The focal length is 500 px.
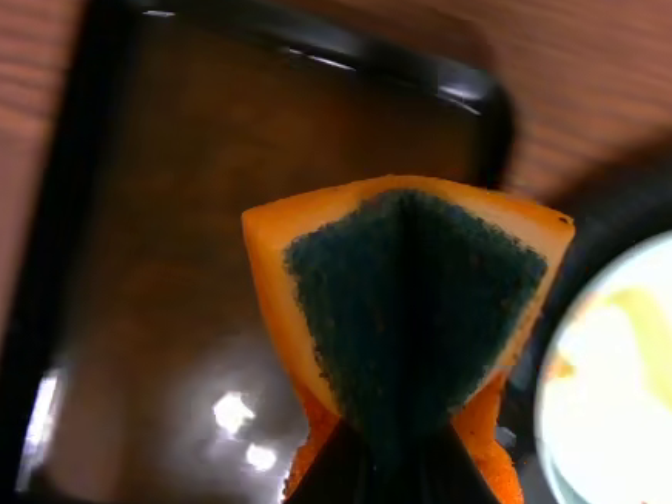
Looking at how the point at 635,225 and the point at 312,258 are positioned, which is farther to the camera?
the point at 635,225

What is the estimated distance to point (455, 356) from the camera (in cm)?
7.8

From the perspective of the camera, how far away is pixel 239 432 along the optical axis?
26.1 centimetres

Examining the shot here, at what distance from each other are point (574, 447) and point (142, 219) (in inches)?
9.97

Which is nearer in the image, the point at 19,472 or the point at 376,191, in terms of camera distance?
the point at 376,191

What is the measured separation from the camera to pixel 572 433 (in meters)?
0.259

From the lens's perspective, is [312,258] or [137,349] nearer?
[312,258]

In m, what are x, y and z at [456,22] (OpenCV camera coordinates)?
(0.061, -0.115, 0.244)

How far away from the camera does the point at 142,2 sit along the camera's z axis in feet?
0.794

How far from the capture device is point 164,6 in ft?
0.797

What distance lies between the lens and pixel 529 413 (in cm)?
25.9

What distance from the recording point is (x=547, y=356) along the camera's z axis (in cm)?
25.4

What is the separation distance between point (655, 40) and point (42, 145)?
31.2cm

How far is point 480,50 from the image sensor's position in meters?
0.245

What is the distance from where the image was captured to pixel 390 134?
0.247 meters

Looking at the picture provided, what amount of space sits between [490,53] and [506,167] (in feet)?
0.191

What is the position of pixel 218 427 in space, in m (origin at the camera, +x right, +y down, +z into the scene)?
(-0.059, 0.089, 0.261)

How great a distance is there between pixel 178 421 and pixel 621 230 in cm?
24.8

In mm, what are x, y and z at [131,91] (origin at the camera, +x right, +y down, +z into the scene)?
(-95, -76, 246)

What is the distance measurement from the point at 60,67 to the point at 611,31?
0.272 metres

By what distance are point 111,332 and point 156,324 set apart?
2.1 cm
